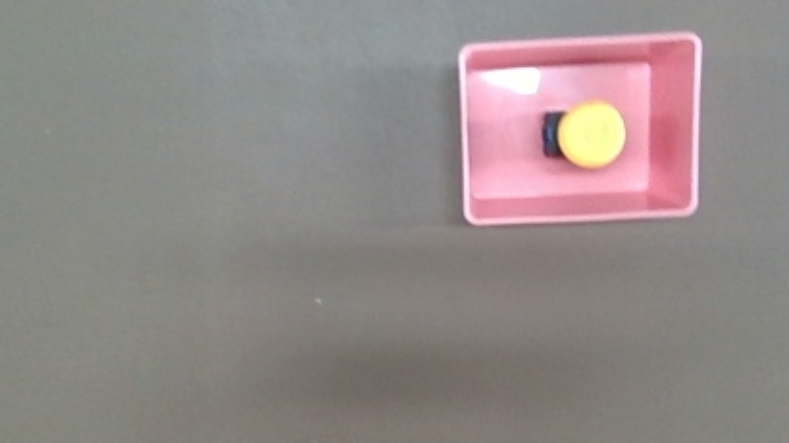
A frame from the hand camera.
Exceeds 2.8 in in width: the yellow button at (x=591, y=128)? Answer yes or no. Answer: no
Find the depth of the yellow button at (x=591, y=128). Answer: approximately 44.6 cm
